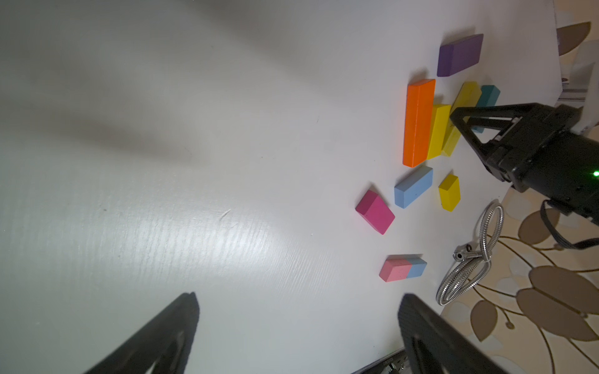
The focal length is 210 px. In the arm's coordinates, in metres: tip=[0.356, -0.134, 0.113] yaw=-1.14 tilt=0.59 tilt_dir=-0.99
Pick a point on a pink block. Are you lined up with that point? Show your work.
Pink block: at (373, 209)
Spot straight below the gripper: (234, 213)
Error right in the picture: about 0.153 m
Error up in the picture: about -0.034 m
Picture right, in the arm's axes = (cos(yaw), sin(yaw)) = (cos(-1.14), sin(-1.14)) = (0.418, -0.909)
Picture up, in the arm's axes = (-sin(yaw), cos(yaw)) = (0.909, 0.418)
Move = error right * picture right + error up * picture up = 0.153 * (0.418, -0.909) + (-0.034) * (0.909, 0.418) = (0.033, -0.153) m
New position = tip + move = (0.356, -0.134) + (0.033, -0.153) = (0.389, -0.287) m
Length of the move = sqrt(0.033^2 + (-0.153)^2) = 0.157 m
Lined up (within 0.02 m)? 0.157 >= 0.02, so no
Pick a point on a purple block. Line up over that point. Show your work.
Purple block: at (458, 53)
Spot straight below the gripper: (234, 213)
Error right in the picture: about 0.254 m
Error up in the picture: about 0.122 m
Picture right, in the arm's axes = (cos(yaw), sin(yaw)) = (cos(-1.14), sin(-1.14)) = (0.418, -0.909)
Picture up, in the arm's axes = (-sin(yaw), cos(yaw)) = (0.909, 0.418)
Move = error right * picture right + error up * picture up = 0.254 * (0.418, -0.909) + 0.122 * (0.909, 0.418) = (0.217, -0.180) m
New position = tip + move = (0.356, -0.134) + (0.217, -0.180) = (0.573, -0.314) m
Length of the move = sqrt(0.217^2 + (-0.180)^2) = 0.282 m
Lined up already (within 0.02 m)? 0.282 >= 0.02, so no
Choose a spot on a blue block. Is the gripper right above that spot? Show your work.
Blue block: at (416, 182)
Spot straight below the gripper: (234, 213)
Error right in the picture: about 0.231 m
Error up in the picture: about -0.017 m, ignoring height (the point only appears above the landing spot because of the viewpoint)
Picture right, in the arm's axes = (cos(yaw), sin(yaw)) = (cos(-1.14), sin(-1.14)) = (0.418, -0.909)
Picture up, in the arm's axes = (-sin(yaw), cos(yaw)) = (0.909, 0.418)
Move = error right * picture right + error up * picture up = 0.231 * (0.418, -0.909) + (-0.017) * (0.909, 0.418) = (0.081, -0.217) m
New position = tip + move = (0.356, -0.134) + (0.081, -0.217) = (0.437, -0.351) m
Length of the move = sqrt(0.081^2 + (-0.217)^2) = 0.232 m
Lined up (within 0.02 m)? 0.232 >= 0.02, so no
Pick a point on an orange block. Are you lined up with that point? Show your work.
Orange block: at (421, 91)
Spot straight below the gripper: (234, 213)
Error right in the picture: about 0.200 m
Error up in the picture: about 0.085 m
Picture right, in the arm's axes = (cos(yaw), sin(yaw)) = (cos(-1.14), sin(-1.14)) = (0.418, -0.909)
Picture up, in the arm's axes = (-sin(yaw), cos(yaw)) = (0.909, 0.418)
Move = error right * picture right + error up * picture up = 0.200 * (0.418, -0.909) + 0.085 * (0.909, 0.418) = (0.161, -0.146) m
New position = tip + move = (0.356, -0.134) + (0.161, -0.146) = (0.517, -0.280) m
Length of the move = sqrt(0.161^2 + (-0.146)^2) = 0.217 m
Lined up (within 0.02 m)? 0.217 >= 0.02, so no
